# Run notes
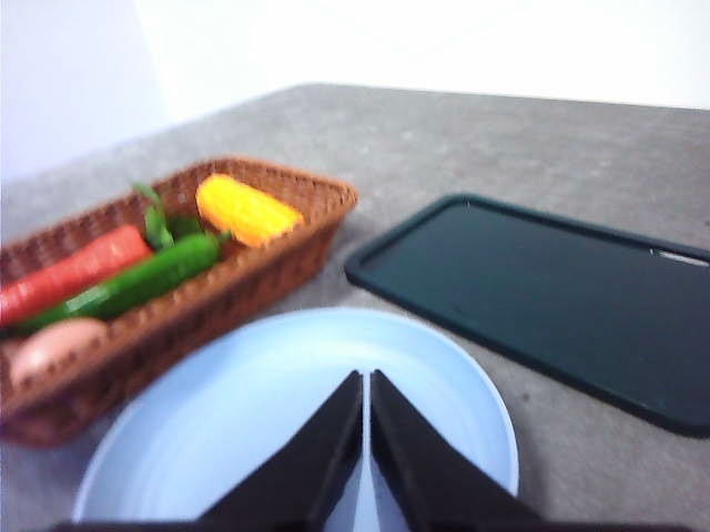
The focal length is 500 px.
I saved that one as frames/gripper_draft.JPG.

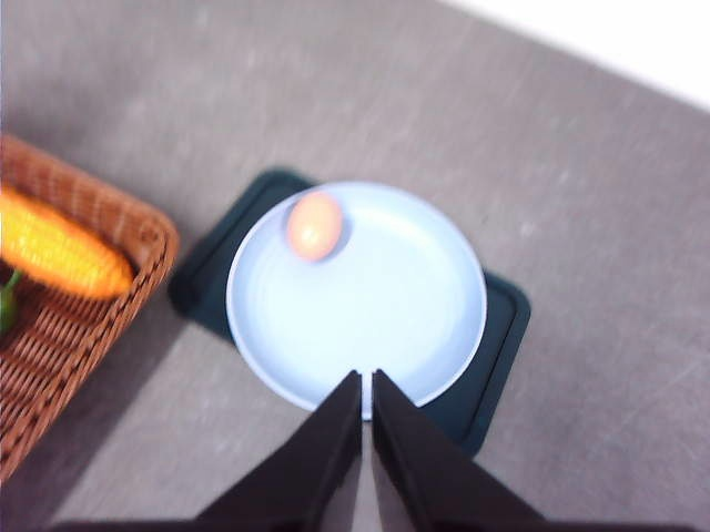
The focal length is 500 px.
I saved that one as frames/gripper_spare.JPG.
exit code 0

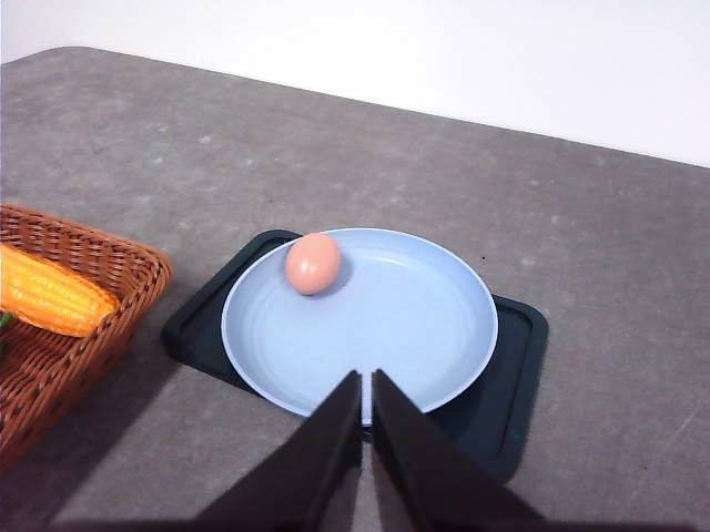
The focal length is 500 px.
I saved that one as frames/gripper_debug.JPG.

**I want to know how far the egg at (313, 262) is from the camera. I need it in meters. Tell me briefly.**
Estimated at 0.392 m.

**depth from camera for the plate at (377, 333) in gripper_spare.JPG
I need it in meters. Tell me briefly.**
About 0.396 m.

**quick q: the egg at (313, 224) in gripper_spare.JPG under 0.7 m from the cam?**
yes

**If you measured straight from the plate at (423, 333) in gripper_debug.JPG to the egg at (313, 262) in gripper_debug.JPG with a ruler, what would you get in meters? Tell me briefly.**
Straight line: 0.101 m.

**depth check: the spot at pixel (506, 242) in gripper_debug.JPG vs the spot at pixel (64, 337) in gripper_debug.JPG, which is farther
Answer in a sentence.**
That would be the spot at pixel (506, 242) in gripper_debug.JPG.

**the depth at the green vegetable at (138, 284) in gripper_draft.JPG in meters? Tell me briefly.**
0.348 m.

